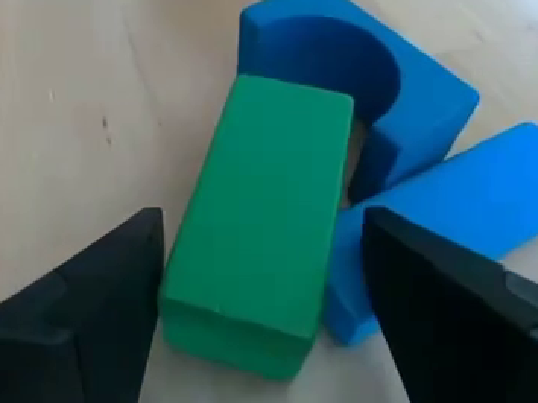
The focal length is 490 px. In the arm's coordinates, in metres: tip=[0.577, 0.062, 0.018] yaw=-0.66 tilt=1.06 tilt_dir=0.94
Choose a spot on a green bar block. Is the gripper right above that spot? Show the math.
Green bar block: pixel (259, 212)
Where the gripper would land: (261, 239)
Gap right in the image ≈ -0.001 m
Gap up in the image ≈ -0.003 m
Image right, in the arm's axes = (cos(yaw), sin(yaw)) = (cos(-0.66), sin(-0.66)) = (0.790, -0.613)
Image up, in the arm's axes = (-sin(yaw), cos(yaw)) = (0.613, 0.790)
Move = gap right × image right + gap up × image up = -0.001 × (0.790, -0.613) + (-0.003) × (0.613, 0.790) = (-0.003, -0.002) m
New position = tip + move = (0.577, 0.062) + (-0.003, -0.002) = (0.574, 0.060) m
Length of the move = √((-0.003)² + (-0.002)²) = 0.004 m
Lined up (within 0.02 m)? 0.004 < 0.02, so yes
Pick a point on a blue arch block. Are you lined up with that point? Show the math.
Blue arch block: pixel (359, 75)
Where the gripper would land: (261, 239)
Gap right in the image ≈ 0.029 m
Gap up in the image ≈ 0.047 m
Image right, in the arm's axes = (cos(yaw), sin(yaw)) = (cos(-0.66), sin(-0.66)) = (0.790, -0.613)
Image up, in the arm's axes = (-sin(yaw), cos(yaw)) = (0.613, 0.790)
Move = gap right × image right + gap up × image up = 0.029 × (0.790, -0.613) + 0.047 × (0.613, 0.790) = (0.052, 0.019) m
New position = tip + move = (0.577, 0.062) + (0.052, 0.019) = (0.629, 0.081) m
Length of the move = √(0.052² + 0.019²) = 0.055 m
Lined up (within 0.02 m)? 0.055 ≥ 0.02, so no
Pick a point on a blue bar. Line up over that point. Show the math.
Blue bar: pixel (464, 212)
Where the gripper would land: (261, 239)
Gap right in the image ≈ 0.046 m
Gap up in the image ≈ 0.005 m
Image right, in the arm's axes = (cos(yaw), sin(yaw)) = (cos(-0.66), sin(-0.66)) = (0.790, -0.613)
Image up, in the arm's axes = (-sin(yaw), cos(yaw)) = (0.613, 0.790)
Move = gap right × image right + gap up × image up = 0.046 × (0.790, -0.613) + 0.005 × (0.613, 0.790) = (0.039, -0.024) m
New position = tip + move = (0.577, 0.062) + (0.039, -0.024) = (0.616, 0.038) m
Length of the move = √(0.039² + (-0.024)²) = 0.046 m
Lined up to begin with (within 0.02 m)? 0.046 ≥ 0.02, so no
